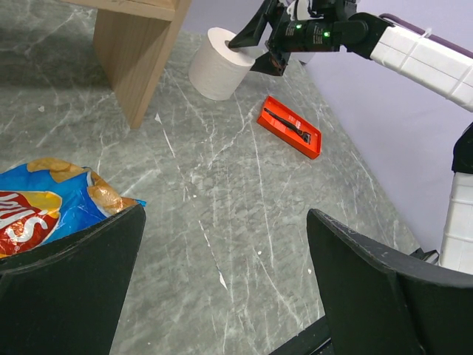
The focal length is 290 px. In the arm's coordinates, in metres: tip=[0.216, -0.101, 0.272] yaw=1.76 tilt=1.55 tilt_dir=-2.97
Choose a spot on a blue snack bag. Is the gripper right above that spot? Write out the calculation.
Blue snack bag: pixel (53, 199)
Spot straight below the gripper: (118, 315)
Offset right in the image: about -0.100 m
Offset up in the image: about 0.079 m
Image right, in the arm's axes = (cos(yaw), sin(yaw)) = (cos(1.76), sin(1.76)) = (-0.188, 0.982)
Image up, in the arm's axes = (-sin(yaw), cos(yaw)) = (-0.982, -0.188)
Move = offset right * image right + offset up * image up = -0.100 * (-0.188, 0.982) + 0.079 * (-0.982, -0.188) = (-0.059, -0.113) m
New position = tip + move = (0.216, -0.101) + (-0.059, -0.113) = (0.157, -0.214) m
Length of the move = sqrt((-0.059)^2 + (-0.113)^2) = 0.127 m
Lined up (within 0.02 m)? 0.127 >= 0.02, so no
